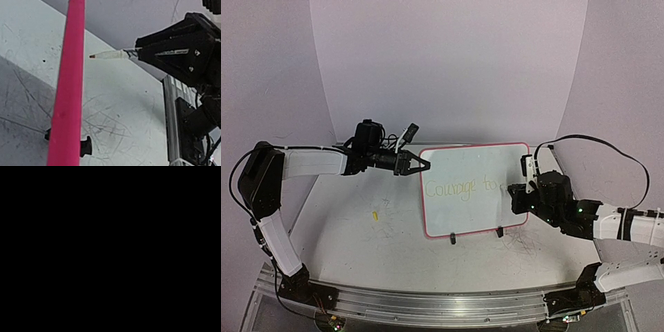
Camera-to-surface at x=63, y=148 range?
0.060 meters
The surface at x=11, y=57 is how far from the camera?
0.455 meters
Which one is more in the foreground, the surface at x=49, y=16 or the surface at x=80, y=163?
the surface at x=80, y=163
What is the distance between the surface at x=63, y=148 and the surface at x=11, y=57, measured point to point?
0.429 meters
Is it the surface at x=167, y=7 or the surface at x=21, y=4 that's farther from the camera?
the surface at x=167, y=7
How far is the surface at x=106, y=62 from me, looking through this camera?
0.645 meters
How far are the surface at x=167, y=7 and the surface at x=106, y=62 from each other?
0.207 meters
